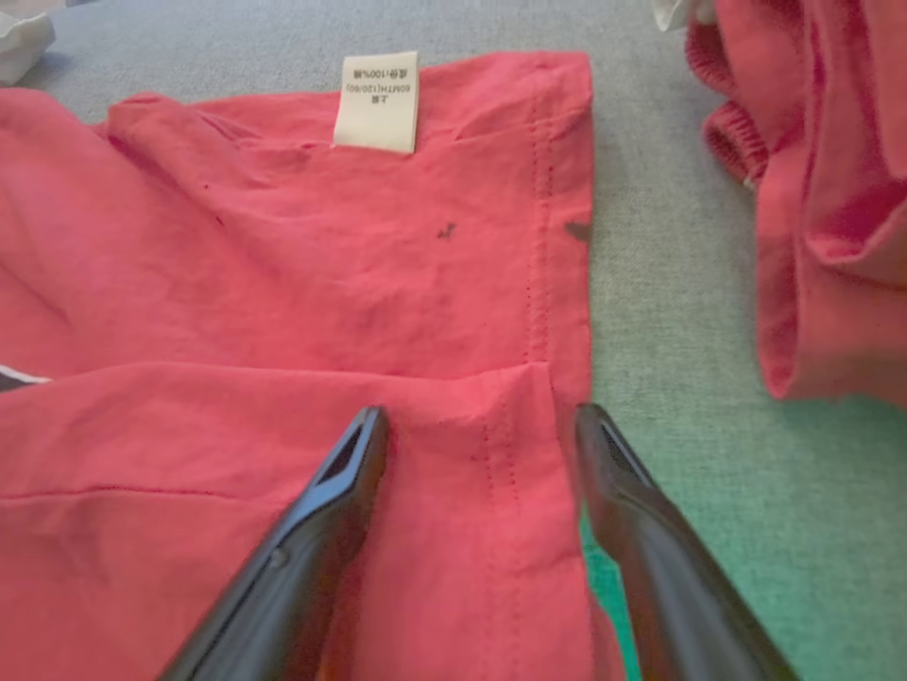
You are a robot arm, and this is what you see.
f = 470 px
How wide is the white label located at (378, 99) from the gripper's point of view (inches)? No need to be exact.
1 inch
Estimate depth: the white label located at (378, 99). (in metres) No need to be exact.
0.15 metres
